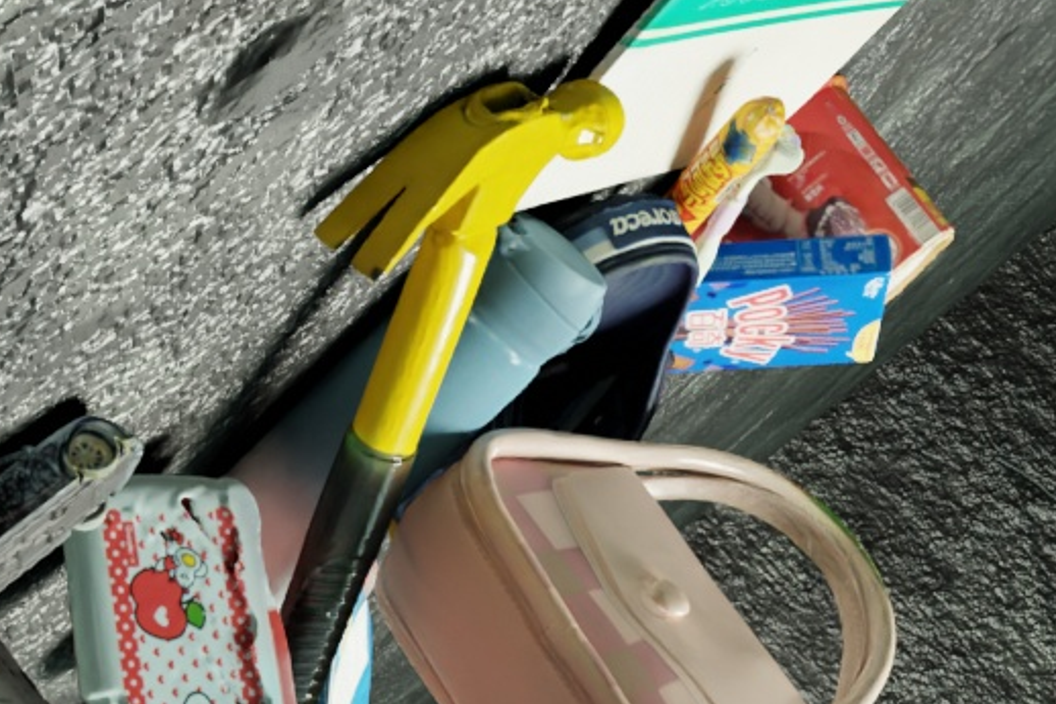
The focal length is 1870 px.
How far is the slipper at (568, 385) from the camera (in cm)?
89.7
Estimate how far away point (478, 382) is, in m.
0.759
